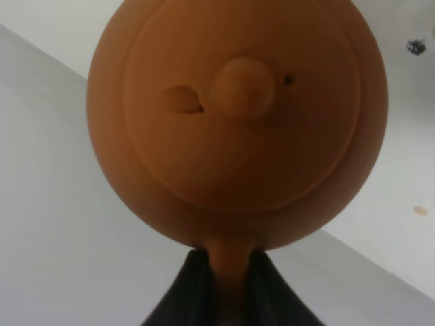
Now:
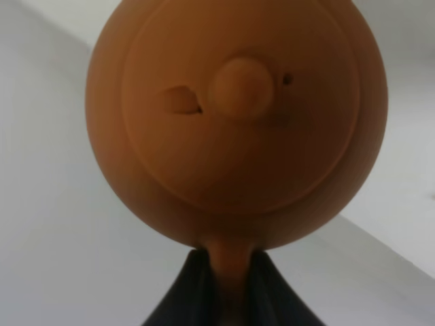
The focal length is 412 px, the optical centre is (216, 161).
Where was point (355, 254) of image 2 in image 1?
[344, 272]
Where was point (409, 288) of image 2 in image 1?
[402, 307]
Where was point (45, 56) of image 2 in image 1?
[11, 72]
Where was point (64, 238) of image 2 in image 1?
[33, 265]
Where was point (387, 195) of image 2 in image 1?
[371, 210]
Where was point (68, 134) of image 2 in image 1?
[36, 153]
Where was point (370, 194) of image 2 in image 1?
[354, 209]
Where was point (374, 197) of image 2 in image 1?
[359, 211]
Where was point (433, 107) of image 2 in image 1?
[411, 114]
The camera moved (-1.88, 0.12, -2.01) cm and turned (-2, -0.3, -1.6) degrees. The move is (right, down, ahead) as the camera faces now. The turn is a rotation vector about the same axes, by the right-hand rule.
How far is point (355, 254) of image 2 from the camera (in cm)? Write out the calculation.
In image 1: (344, 272)
Lens distortion: small
Without the rotation = (344, 272) rotated by (2, 0.3, 1.6) degrees = (342, 260)
Parallax in x = 342 - 355 = -13 px
Pixels from centre = 342 - 216 = 126 px
Depth = (focal length * move right - pixels from centre * move ahead) / parallax = (412 * (-1.88) - 126 * (-2.01)) / (-13) = (-774.56 - (-253.26)) / (-13) = -521.3 / (-13) = 40.1 cm
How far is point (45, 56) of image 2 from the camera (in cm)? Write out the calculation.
In image 1: (11, 72)
Lens distortion: small
Without the rotation = (11, 72) rotated by (2, 0.3, 1.6) degrees = (15, 51)
Parallax in x = 15 - 45 = -30 px
Pixels from centre = 15 - 216 = -201 px
Depth = (focal length * move right - pixels from centre * move ahead) / parallax = (412 * (-1.88) - (-201) * (-2.01)) / (-30) = (-774.56 - 404.01) / (-30) = -1178.57 / (-30) = 39.3 cm
